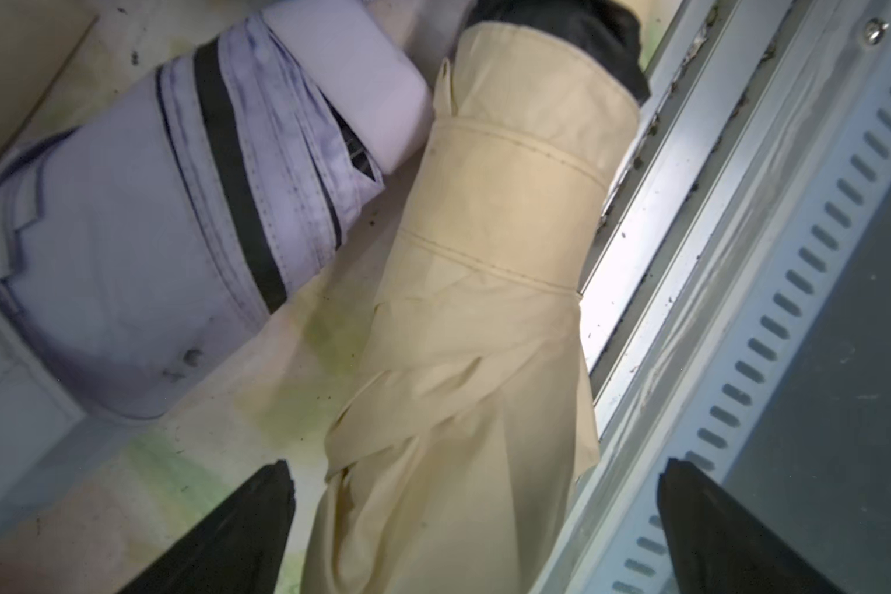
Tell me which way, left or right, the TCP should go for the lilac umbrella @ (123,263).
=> Left.
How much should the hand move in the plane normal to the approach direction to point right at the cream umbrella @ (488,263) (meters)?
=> 0.003 m right / 0.048 m up.
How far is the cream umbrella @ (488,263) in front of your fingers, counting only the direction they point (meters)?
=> 0.017 m.
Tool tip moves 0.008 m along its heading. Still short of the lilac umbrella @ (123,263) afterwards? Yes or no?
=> Yes.
